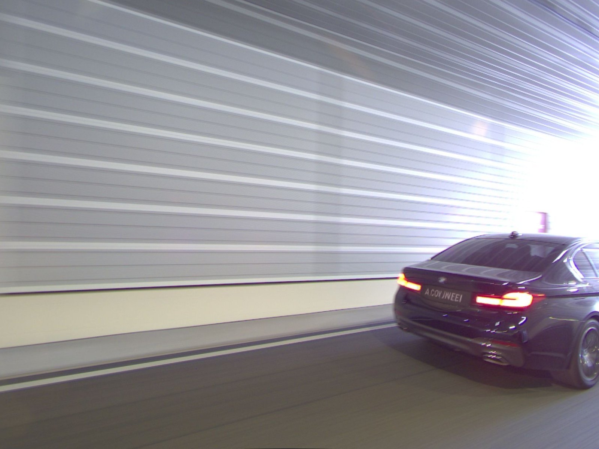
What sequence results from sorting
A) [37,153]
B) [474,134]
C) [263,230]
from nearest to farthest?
[37,153], [263,230], [474,134]

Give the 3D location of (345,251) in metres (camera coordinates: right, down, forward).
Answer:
(0.84, 0.47, 6.75)

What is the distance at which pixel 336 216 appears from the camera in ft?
21.8

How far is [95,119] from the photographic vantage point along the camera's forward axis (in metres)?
4.66

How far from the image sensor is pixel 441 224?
8147 millimetres

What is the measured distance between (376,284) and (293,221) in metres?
2.59

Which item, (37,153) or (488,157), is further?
(488,157)

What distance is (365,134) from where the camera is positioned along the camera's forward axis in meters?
7.01

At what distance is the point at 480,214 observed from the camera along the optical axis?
883cm

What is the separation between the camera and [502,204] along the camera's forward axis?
9.30 metres

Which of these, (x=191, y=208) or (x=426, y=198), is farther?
(x=426, y=198)

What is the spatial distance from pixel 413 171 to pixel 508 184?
3.48 metres

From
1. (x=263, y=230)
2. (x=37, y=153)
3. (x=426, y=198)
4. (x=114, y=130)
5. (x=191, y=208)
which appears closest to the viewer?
(x=37, y=153)

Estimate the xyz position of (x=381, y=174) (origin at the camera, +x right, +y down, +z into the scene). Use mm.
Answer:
(1586, -929, 7181)

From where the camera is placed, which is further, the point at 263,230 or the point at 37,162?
the point at 263,230

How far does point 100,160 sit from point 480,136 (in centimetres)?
810

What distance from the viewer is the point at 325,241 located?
6.52 m

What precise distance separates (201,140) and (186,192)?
0.77 meters

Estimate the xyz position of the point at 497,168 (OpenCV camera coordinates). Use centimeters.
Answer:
(487, -132, 922)

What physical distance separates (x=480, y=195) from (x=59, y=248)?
8561mm

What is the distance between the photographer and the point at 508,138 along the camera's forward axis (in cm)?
942

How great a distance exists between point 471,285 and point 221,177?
12.3 feet

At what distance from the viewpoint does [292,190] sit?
20.2 ft
